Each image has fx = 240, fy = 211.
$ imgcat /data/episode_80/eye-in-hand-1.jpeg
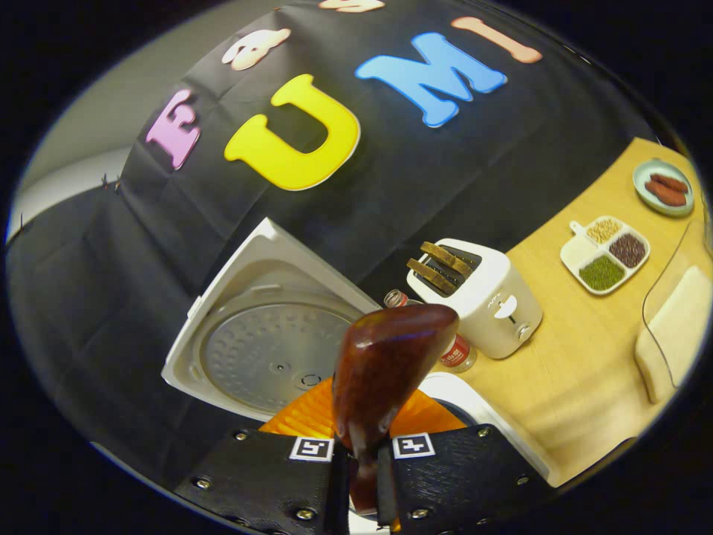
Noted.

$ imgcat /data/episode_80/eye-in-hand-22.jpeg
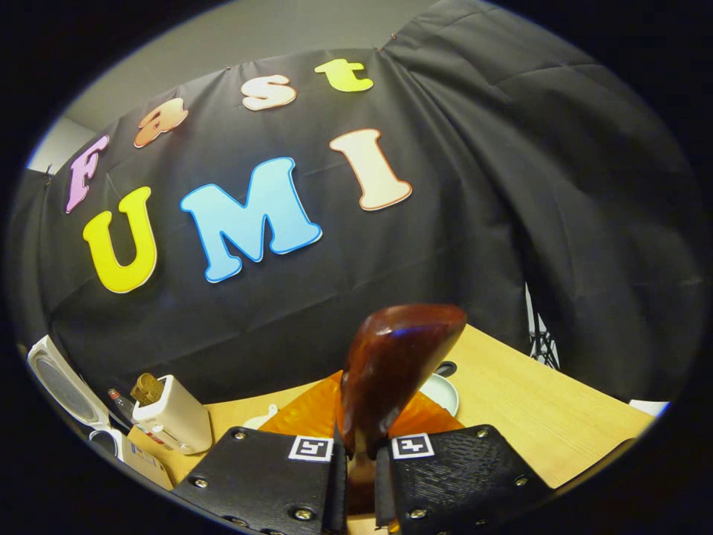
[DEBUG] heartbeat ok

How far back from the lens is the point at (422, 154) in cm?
Approximately 64.3 cm
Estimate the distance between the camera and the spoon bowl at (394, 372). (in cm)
Approximately 5.8 cm
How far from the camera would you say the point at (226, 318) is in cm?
Approximately 54.7 cm
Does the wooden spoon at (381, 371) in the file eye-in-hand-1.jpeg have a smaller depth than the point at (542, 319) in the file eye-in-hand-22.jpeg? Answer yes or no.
Yes
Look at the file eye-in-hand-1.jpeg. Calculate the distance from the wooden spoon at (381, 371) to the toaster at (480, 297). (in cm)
Approximately 25.1 cm
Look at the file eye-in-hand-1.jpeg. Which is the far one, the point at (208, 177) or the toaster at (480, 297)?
The point at (208, 177)
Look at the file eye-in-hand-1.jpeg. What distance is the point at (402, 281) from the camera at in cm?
Approximately 60.5 cm
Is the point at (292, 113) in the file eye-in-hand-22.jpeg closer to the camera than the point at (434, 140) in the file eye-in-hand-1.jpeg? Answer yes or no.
No
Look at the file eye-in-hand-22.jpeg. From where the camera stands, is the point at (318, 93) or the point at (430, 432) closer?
The point at (430, 432)
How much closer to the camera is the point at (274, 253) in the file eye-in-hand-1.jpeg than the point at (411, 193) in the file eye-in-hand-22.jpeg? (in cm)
48.0 cm
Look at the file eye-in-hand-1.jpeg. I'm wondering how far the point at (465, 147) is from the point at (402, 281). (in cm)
Approximately 41.6 cm
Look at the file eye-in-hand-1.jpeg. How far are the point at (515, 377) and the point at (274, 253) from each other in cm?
Approximately 37.3 cm
